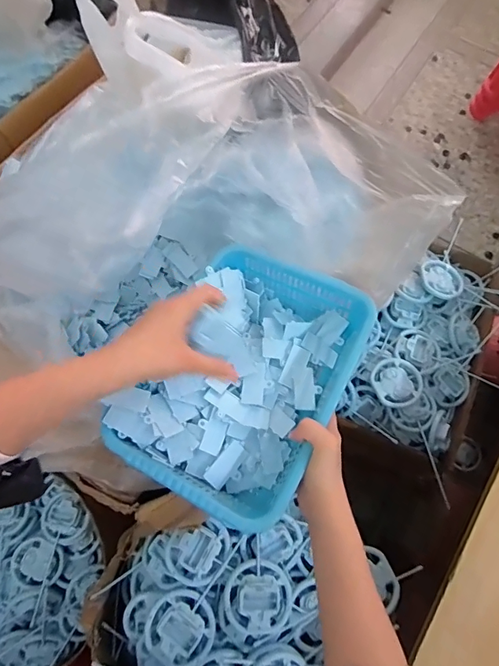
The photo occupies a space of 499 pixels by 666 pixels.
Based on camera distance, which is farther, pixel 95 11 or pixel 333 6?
pixel 333 6

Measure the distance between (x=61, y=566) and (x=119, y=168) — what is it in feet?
2.684

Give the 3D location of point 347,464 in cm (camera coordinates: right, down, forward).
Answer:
(28.5, 38.5, 124.9)

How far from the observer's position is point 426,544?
0.915m

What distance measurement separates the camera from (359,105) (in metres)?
1.669

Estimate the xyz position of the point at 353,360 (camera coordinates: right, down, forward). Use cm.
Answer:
(11.3, 3.0, 46.0)

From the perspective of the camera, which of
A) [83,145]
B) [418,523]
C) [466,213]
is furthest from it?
[466,213]

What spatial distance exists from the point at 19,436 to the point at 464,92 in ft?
6.575

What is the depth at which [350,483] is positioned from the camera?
4.017 feet

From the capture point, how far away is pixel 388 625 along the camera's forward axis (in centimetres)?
35.0

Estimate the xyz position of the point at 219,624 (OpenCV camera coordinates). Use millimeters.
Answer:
(-46, 449, 659)

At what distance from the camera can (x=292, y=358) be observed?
51.3cm

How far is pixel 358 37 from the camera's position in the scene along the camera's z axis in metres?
1.799

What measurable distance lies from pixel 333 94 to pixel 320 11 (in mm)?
1677

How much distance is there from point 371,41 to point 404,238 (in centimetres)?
175.3

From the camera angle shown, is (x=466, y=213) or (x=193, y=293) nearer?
(x=193, y=293)

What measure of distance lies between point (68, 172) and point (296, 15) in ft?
6.255

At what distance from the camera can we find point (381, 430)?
88.4cm

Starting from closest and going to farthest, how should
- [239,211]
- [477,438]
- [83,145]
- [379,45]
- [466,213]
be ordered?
[83,145], [239,211], [477,438], [466,213], [379,45]

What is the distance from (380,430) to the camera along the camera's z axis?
2.895 ft

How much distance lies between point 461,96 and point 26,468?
6.528 feet

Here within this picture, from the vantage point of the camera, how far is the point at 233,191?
23.77 inches

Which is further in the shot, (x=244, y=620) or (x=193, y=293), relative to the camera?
(x=244, y=620)
